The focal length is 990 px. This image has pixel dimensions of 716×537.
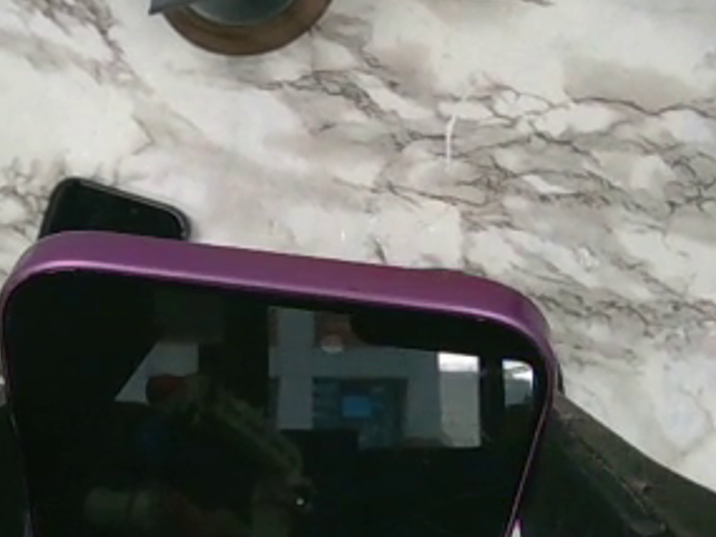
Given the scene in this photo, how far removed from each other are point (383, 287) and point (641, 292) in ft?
1.097

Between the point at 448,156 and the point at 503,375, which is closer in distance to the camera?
the point at 503,375

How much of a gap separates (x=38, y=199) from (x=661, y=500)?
1.380ft

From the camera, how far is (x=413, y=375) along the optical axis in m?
0.125

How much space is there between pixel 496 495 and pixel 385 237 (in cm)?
31.6

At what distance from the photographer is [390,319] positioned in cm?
12.0

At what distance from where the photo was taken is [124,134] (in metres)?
0.469

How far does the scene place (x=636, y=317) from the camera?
43.2cm

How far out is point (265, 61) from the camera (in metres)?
0.464

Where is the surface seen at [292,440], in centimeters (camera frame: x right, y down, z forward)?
(-0.9, 2.3, 13.1)

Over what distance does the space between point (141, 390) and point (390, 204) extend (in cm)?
32.9

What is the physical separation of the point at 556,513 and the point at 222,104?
369mm

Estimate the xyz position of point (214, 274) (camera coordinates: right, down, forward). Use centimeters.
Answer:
(-1.7, 0.1, 11.8)

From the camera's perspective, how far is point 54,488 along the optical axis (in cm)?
13.7

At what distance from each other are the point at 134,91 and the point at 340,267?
0.372m

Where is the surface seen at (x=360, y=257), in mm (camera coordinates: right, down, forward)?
(1, -5, 449)

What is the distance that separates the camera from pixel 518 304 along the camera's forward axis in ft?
0.407

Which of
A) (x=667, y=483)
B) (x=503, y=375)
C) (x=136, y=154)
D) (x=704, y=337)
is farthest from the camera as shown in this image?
(x=136, y=154)

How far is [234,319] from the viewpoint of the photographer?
0.394 feet

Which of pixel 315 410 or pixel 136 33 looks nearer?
pixel 315 410

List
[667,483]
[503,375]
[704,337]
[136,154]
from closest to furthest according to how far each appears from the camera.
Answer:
[667,483] → [503,375] → [704,337] → [136,154]

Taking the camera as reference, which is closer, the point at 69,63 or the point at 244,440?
the point at 244,440

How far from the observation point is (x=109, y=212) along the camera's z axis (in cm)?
45.6
